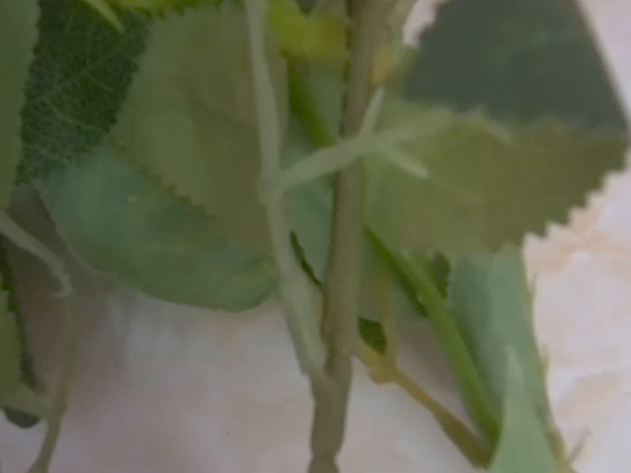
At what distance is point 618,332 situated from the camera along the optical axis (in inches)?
4.97

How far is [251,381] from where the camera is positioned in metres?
0.12

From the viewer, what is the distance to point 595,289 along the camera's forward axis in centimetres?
12.8

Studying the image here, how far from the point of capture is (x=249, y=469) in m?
0.12

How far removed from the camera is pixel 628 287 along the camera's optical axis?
12.8 centimetres

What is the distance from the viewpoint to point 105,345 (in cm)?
12.2

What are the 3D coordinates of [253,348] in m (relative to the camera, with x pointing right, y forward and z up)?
(-0.013, 0.123, -0.022)

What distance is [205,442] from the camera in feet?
0.39

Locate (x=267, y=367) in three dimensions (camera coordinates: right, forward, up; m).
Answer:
(-0.010, 0.123, -0.026)

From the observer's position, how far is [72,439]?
0.12 meters

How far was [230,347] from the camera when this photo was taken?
0.12m
